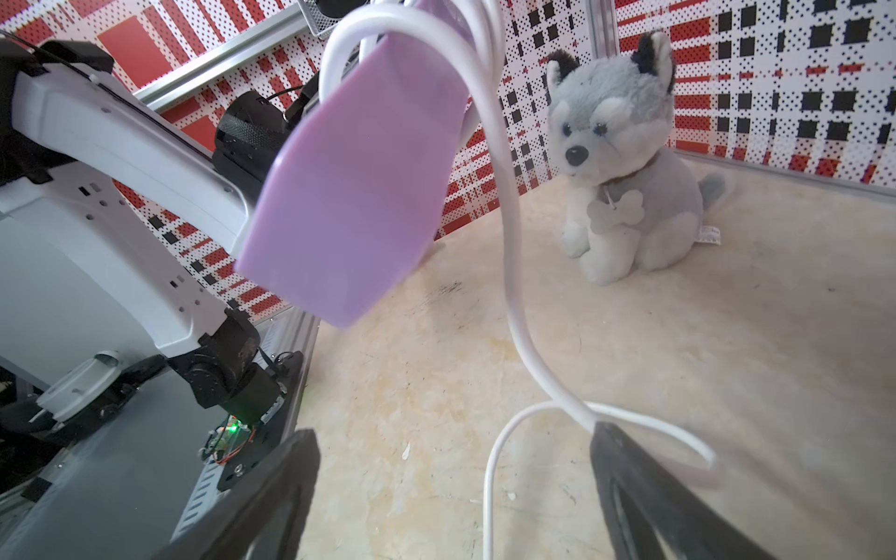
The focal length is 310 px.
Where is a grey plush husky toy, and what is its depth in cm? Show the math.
Pixel: (626, 160)
Edge pixels: (612, 57), (654, 269)
Size in pixels = √((654 - 612)² + (269 - 57)²) = 216 px
Physical size ≈ 21.7 cm
Depth = focal length · physical size / size in pixels = 310 · 21.7 / 216 = 31.1 cm
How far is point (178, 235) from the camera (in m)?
0.636
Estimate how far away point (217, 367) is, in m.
0.374
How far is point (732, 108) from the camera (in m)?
0.482
